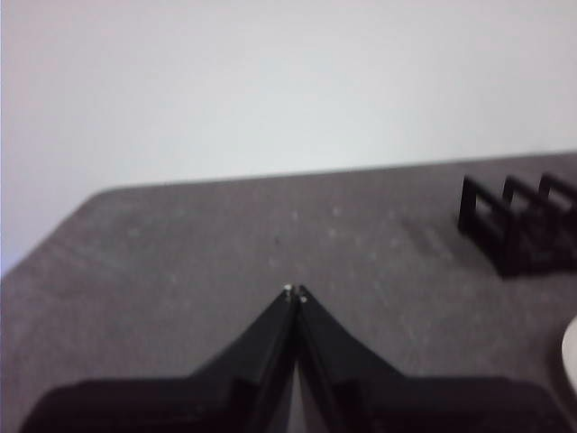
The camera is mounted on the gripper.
[INFO] camera depth of the spot at pixel (199, 76): 718 mm.
[INFO] the spot at pixel (227, 207) observed depth: 672 mm.
[INFO] camera range to the spot at pixel (23, 322): 430 mm.
